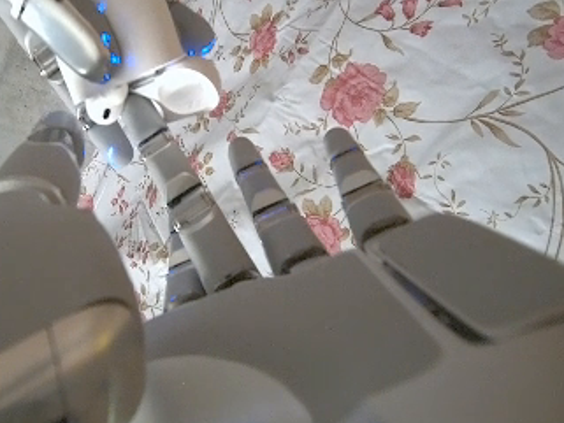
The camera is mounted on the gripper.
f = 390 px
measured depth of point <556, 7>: 44.7 cm
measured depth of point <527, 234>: 44.4 cm
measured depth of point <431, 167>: 49.5 cm
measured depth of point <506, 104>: 46.2 cm
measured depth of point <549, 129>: 44.3 cm
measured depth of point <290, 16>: 61.5 cm
